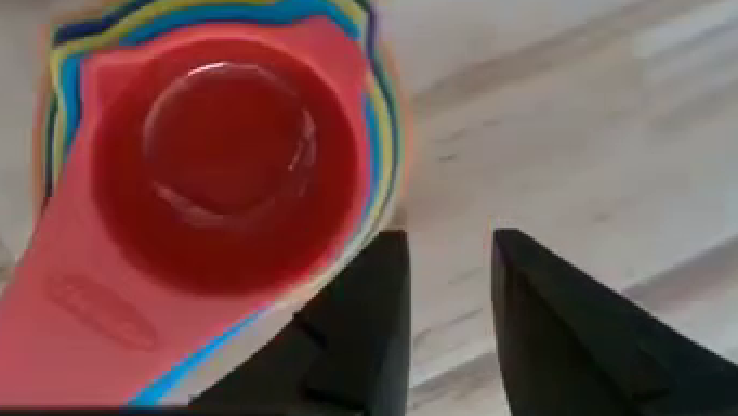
The z-distance from the camera to pixel (700, 384) is 62 mm.
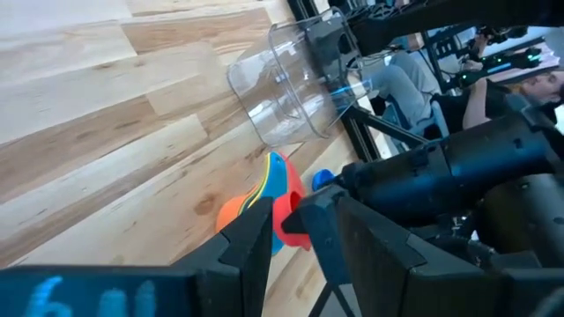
The z-distance from the camera to pixel (118, 99) is 312 mm.
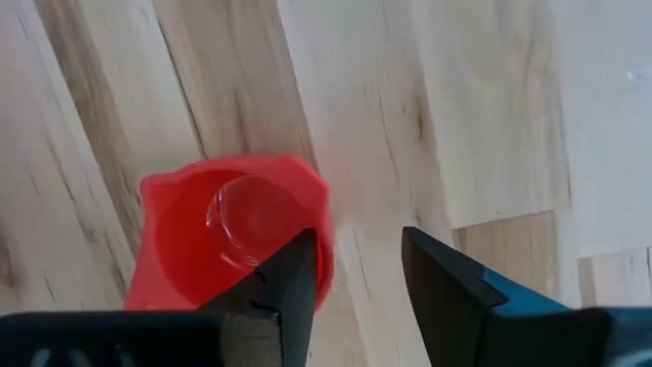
The z-distance from the camera to pixel (29, 16) is 124 mm.
